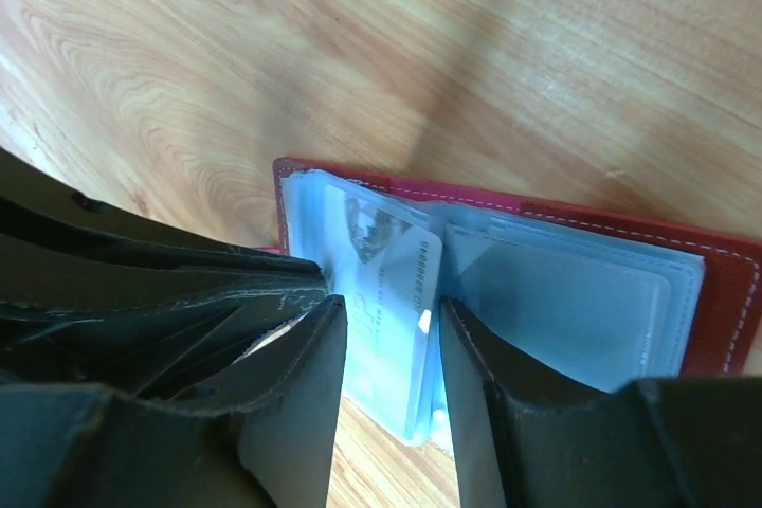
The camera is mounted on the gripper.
Operator: Relative to the gripper, is the red cover near (x=739, y=258) on the left?
Robot: no
Operator: How much distance separates the camera from the red cover near (x=739, y=258) in centimetres?
Robot: 10.1
